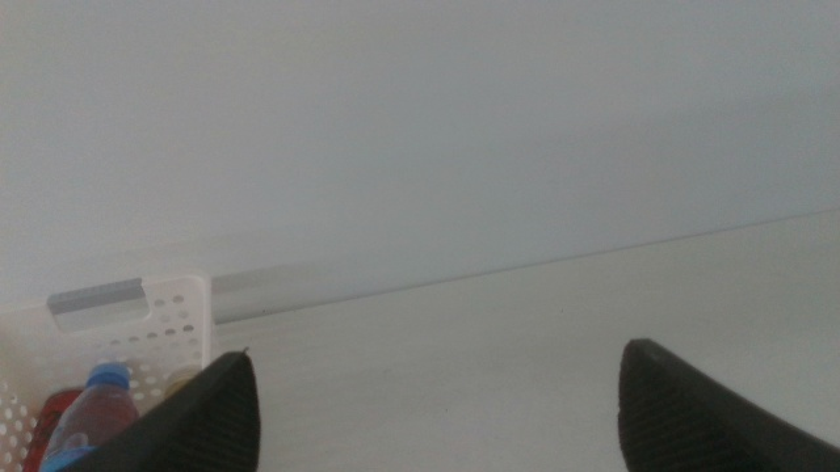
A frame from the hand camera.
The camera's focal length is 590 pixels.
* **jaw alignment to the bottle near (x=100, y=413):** left: 25 centimetres, down: 22 centimetres
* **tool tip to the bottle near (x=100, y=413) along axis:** 28 centimetres
